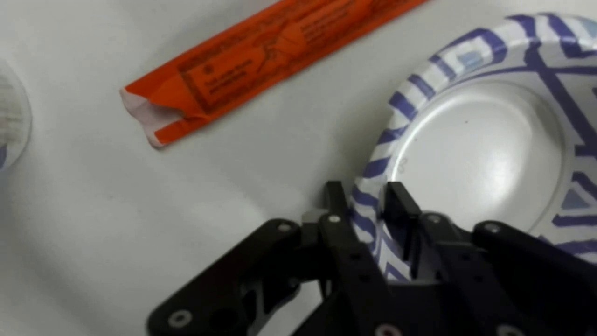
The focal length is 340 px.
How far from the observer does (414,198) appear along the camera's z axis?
0.172 meters

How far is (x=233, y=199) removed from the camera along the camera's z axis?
0.551 ft

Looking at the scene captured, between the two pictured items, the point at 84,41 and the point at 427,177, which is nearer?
the point at 84,41

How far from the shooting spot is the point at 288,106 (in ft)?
0.520

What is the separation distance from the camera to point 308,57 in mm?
149

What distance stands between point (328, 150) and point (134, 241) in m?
0.104

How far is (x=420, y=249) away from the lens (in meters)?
0.122

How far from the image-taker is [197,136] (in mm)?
156

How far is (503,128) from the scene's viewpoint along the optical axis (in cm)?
16.8

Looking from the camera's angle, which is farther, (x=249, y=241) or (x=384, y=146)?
(x=384, y=146)

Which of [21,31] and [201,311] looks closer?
[201,311]

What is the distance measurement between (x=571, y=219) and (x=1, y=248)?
276 millimetres

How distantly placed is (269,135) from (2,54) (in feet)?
0.362

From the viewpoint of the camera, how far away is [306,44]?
14.5 cm

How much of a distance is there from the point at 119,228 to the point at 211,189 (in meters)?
0.048

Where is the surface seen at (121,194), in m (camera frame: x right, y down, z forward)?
(-0.083, 0.012, 0.159)

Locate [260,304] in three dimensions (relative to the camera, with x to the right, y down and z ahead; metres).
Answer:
(-0.012, 0.041, 0.103)
